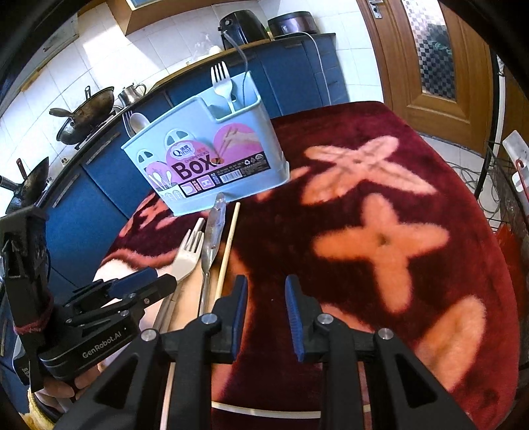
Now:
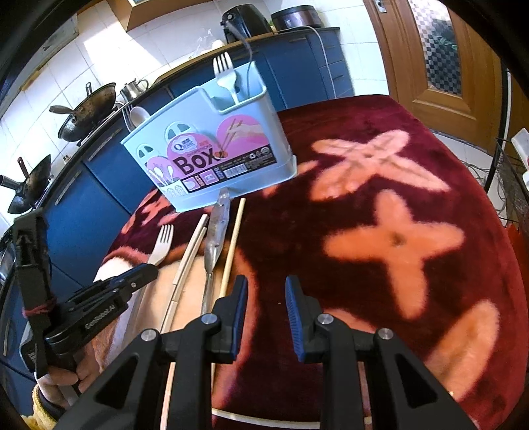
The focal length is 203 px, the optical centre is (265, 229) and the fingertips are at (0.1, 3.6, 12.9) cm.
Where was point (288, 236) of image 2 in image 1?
[281, 237]
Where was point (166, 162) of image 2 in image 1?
[165, 167]
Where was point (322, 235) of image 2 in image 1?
[312, 237]
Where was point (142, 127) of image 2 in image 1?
[143, 133]
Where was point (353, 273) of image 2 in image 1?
[342, 272]
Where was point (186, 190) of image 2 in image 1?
[184, 194]
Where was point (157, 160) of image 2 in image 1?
[156, 166]
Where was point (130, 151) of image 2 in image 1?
[129, 156]
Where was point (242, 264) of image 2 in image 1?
[237, 264]
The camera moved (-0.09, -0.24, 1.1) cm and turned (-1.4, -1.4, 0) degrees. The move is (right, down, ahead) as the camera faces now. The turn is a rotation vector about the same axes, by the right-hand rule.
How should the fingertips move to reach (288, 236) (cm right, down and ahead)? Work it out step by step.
Match in image 1: (281, 237)
Lens distortion: small
Without the rotation = (281, 237) rotated by (1.4, 1.4, 0) degrees = (286, 232)
Shift in y = 232 - 236 = -4 px, too small to triangulate
Depth ≈ 16.9 cm
Right of the camera = (x - centre x) * depth / focal length = (288 - 265) * 16.9 / 203 = 1.9 cm
Down from the camera = (y - centre y) * depth / focal length = (236 - 229) * 16.9 / 203 = 0.6 cm
From the fingertips = (right, down, depth) - fingertips = (1.9, 0.6, 16.9) - (0.1, 3.6, 12.9) = (1.8, -3.0, 4.0) cm
Between the fingers? no
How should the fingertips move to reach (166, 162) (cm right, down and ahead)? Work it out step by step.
Match in image 1: (165, 167)
Lens distortion: too large to triangulate
Depth ≈ 21.6 cm
Right of the camera ≈ -11.9 cm
Down from the camera ≈ -8.2 cm
From the fingertips = (right, down, depth) - fingertips = (-11.9, -8.2, 21.6) - (0.1, 3.6, 12.9) = (-12.0, -11.8, 8.7) cm
Between the fingers? no
